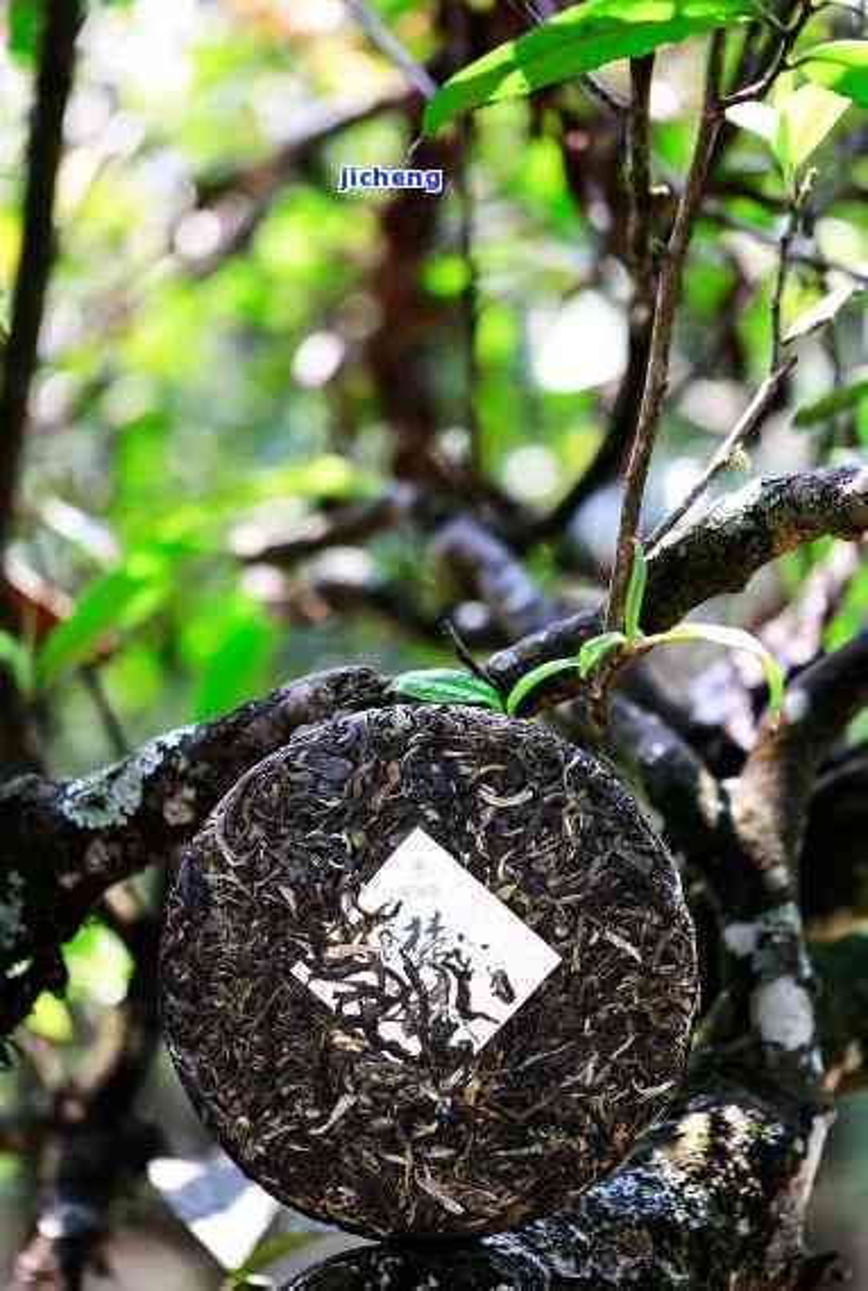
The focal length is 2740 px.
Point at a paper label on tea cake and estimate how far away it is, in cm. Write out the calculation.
Pixel: (429, 956)
Edges: (293, 968), (556, 954)
Apparent span = √((556 - 293)² + (968 - 954)²) = 263 px
Actual span ≈ 9.3 cm
Distance from the camera = focal length · actual span / apparent span = 2740 · 9.3 / 263 = 96.9 cm
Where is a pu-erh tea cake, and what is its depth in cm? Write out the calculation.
Pixel: (427, 972)
Edges: (345, 719), (508, 1226)
Apparent span = √((508 - 345)² + (1226 - 719)²) = 533 px
Actual span ≈ 19.0 cm
Distance from the camera = focal length · actual span / apparent span = 2740 · 19.0 / 533 = 97.7 cm
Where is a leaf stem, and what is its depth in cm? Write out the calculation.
Pixel: (665, 331)
Edges: (610, 630), (719, 32)
Apparent span = √((719 - 610)² + (630 - 32)²) = 608 px
Actual span ≈ 21.7 cm
Distance from the camera = focal length · actual span / apparent span = 2740 · 21.7 / 608 = 97.8 cm
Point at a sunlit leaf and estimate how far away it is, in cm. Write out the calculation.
Pixel: (730, 644)
Edges: (678, 626), (783, 678)
Apparent span = √((783 - 678)² + (678 - 626)²) = 117 px
Actual span ≈ 4.2 cm
Distance from the camera = focal length · actual span / apparent span = 2740 · 4.2 / 117 = 98.4 cm
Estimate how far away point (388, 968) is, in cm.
96.8
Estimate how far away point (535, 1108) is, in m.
0.963
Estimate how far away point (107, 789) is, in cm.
114.9
